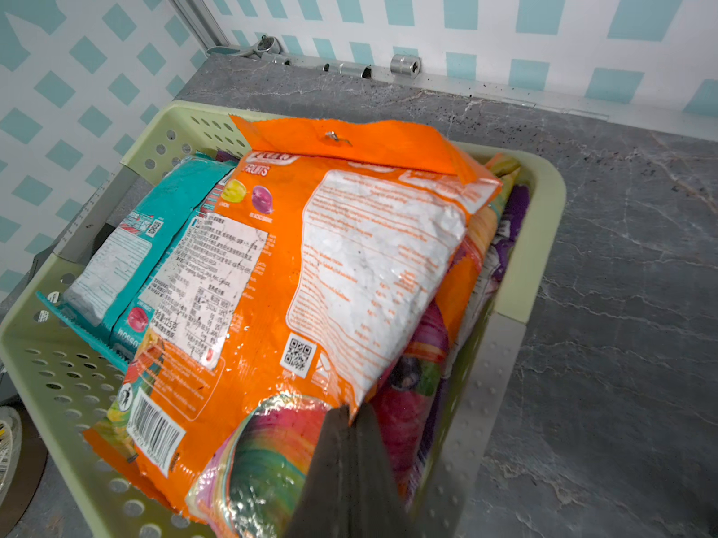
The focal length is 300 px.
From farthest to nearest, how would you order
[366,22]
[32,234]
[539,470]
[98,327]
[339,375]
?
[32,234] > [366,22] > [98,327] > [539,470] > [339,375]

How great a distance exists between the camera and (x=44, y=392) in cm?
17.4

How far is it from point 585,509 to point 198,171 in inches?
11.75

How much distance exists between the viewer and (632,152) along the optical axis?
20.0 cm

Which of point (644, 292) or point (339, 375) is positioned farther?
point (644, 292)

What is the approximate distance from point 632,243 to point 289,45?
43.5cm

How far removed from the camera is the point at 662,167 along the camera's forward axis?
7.54 inches

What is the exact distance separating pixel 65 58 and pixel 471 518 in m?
0.607

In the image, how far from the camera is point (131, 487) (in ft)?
0.472

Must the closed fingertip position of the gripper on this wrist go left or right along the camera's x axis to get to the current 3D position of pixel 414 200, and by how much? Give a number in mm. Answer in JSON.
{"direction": "right", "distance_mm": 22}

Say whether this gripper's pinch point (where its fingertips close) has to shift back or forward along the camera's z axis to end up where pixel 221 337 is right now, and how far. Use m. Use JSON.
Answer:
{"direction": "forward", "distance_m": 0.030}

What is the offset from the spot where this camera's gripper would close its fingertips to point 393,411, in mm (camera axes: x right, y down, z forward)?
(15, -4, 7)

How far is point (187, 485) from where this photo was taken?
11.4 centimetres

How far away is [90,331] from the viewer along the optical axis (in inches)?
7.30

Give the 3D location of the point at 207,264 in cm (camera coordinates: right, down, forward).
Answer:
(-7.3, -0.2, 14.2)

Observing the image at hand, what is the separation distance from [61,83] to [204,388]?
0.490 meters

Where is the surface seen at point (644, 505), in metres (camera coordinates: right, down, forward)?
(0.127, 0.098, 0.142)

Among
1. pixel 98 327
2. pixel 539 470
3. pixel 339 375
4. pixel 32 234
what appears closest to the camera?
pixel 339 375

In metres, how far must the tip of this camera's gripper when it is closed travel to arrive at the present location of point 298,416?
0.018

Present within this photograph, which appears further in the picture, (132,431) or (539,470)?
(539,470)

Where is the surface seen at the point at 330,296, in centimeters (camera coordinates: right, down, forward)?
(-1.0, 0.9, 10.4)

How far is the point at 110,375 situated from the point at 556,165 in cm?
35.3

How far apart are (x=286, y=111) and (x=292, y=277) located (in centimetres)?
27.7

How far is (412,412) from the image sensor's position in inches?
4.08

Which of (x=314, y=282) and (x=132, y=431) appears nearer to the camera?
(x=314, y=282)

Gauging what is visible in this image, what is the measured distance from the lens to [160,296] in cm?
17.9

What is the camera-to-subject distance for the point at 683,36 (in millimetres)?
193
